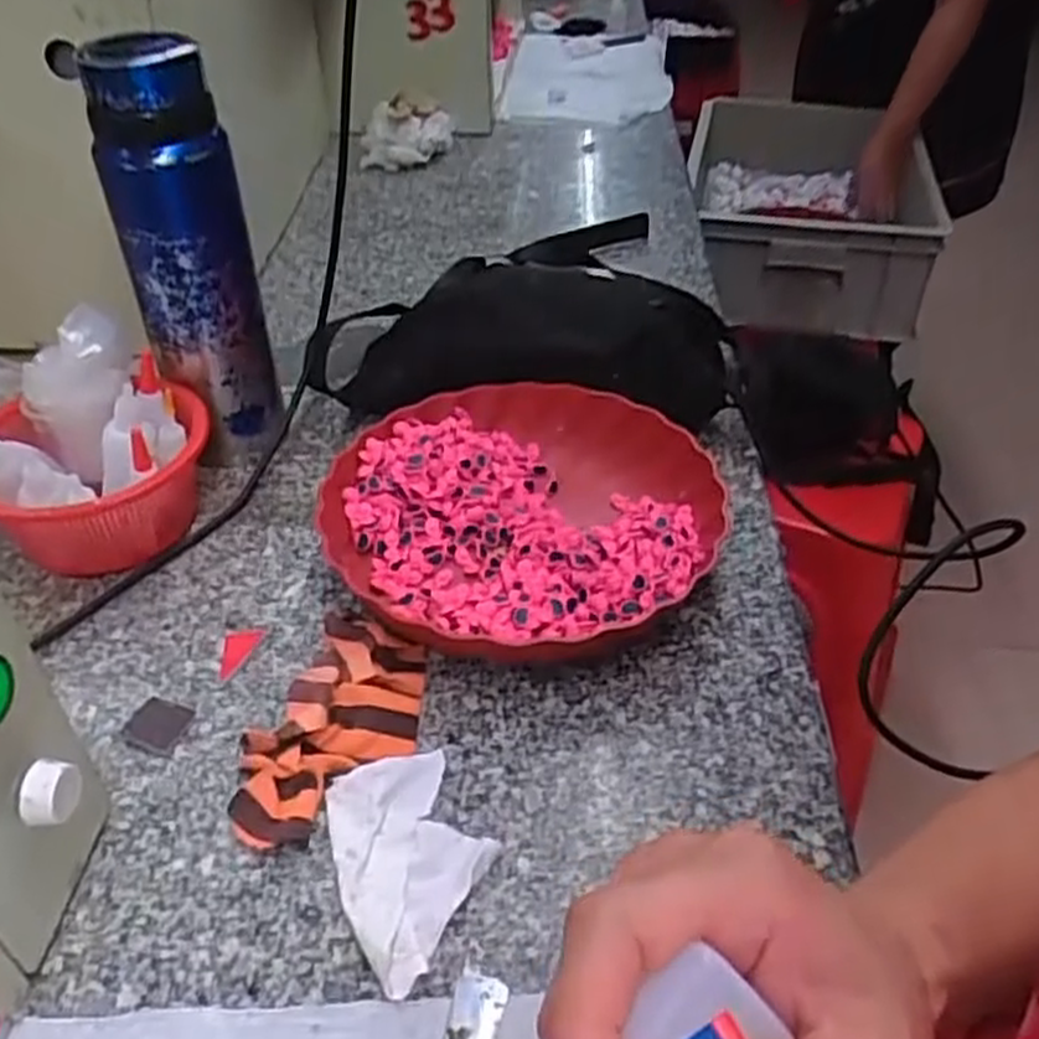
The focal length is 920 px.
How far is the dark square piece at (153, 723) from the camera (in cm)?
49.3
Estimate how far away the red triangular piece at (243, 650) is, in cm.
53.4
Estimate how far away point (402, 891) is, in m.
0.42
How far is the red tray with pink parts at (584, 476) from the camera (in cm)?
58.4
